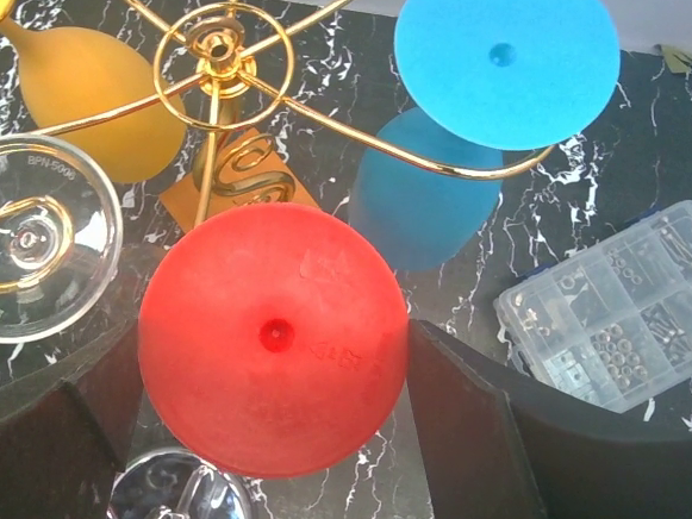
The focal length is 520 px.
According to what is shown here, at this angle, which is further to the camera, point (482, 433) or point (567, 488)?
point (482, 433)

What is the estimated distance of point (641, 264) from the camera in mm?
497

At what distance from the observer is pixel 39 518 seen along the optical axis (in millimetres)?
75

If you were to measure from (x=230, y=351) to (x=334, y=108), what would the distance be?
447 mm

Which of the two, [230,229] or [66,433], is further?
[230,229]

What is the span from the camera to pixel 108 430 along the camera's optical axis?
0.106 m

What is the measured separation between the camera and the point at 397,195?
0.263m

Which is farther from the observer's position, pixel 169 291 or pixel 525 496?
pixel 169 291

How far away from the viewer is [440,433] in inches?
4.66

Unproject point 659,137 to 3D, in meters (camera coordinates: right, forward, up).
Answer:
(0.316, 0.564, 0.124)

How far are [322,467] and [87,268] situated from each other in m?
0.096

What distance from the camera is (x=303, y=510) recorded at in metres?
0.471

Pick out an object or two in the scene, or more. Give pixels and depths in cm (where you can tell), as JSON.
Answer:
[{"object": "parts box", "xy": [636, 306], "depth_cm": 49.1}, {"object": "gold wire tree", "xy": [217, 48]}]

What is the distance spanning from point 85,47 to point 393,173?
0.179 metres

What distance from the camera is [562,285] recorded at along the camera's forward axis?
1.606 ft

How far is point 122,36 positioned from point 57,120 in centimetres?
33.7

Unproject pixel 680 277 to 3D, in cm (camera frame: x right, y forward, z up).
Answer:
(29.7, 49.8, -1.7)

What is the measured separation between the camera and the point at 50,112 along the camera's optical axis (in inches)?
10.40
